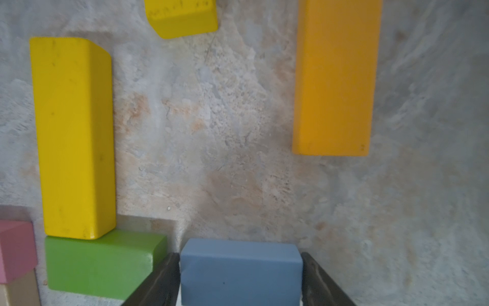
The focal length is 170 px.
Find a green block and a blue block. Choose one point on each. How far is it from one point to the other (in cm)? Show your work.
Green block: pixel (102, 267), depth: about 9.2 cm
Blue block: pixel (236, 273), depth: about 8.2 cm
Offset across the image: about 7.2 cm
Depth offset = 9.2 - 8.2 = 1.0 cm
Distance = sqrt(offset across the image^2 + depth offset^2) = sqrt(7.2^2 + 1.0^2) = 7.3 cm
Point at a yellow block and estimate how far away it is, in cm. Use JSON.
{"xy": [72, 70], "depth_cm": 8.1}
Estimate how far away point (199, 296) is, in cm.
8.4
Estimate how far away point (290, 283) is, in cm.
8.1
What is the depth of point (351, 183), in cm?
9.1
